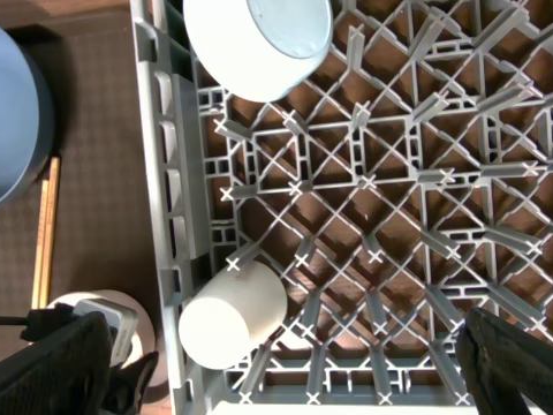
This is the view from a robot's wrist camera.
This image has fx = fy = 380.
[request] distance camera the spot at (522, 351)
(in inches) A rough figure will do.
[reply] I'd say 3 inches.
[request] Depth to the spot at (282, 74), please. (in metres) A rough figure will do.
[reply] Its depth is about 0.28 metres.
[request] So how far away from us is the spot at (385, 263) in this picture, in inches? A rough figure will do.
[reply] I'd estimate 14 inches.
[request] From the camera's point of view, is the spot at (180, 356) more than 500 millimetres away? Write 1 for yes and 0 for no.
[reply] 0
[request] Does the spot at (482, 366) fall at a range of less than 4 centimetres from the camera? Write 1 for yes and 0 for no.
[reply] 0
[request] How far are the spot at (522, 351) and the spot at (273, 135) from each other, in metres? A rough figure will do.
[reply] Roughly 0.30 metres.
